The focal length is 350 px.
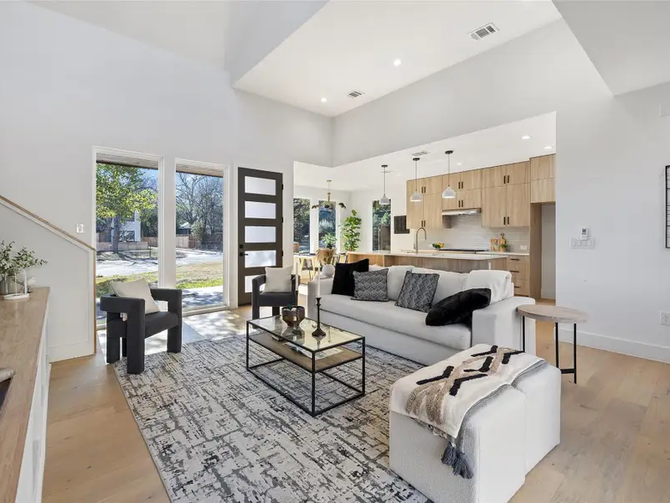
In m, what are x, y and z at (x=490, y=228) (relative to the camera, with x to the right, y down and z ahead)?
(3.32, -0.49, 7.60)

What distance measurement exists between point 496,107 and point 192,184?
14.6 feet

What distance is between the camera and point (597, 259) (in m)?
3.87

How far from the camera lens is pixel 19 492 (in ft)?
2.72

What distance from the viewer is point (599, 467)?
192 centimetres

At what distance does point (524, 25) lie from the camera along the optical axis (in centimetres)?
411

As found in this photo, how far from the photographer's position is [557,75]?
407 centimetres

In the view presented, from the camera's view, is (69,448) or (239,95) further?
(239,95)

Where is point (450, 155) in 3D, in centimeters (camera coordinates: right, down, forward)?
(200, -166, 614)

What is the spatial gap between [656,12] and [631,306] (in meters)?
2.71

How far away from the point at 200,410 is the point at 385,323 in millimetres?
1845

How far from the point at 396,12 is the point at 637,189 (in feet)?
10.1

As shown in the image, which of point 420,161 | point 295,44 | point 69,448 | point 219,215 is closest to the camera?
point 69,448

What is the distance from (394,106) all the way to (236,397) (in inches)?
200

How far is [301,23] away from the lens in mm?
4004

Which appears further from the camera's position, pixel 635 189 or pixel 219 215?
pixel 219 215

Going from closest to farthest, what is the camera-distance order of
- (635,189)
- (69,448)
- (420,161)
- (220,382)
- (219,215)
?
1. (69,448)
2. (220,382)
3. (635,189)
4. (219,215)
5. (420,161)

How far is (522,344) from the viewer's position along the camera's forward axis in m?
3.22

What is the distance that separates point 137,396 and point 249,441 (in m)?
1.12

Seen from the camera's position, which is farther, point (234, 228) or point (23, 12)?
point (234, 228)

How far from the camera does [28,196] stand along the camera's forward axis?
3.86 metres

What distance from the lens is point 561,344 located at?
158 inches

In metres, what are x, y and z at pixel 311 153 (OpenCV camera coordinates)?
(-0.47, -1.87, 6.65)
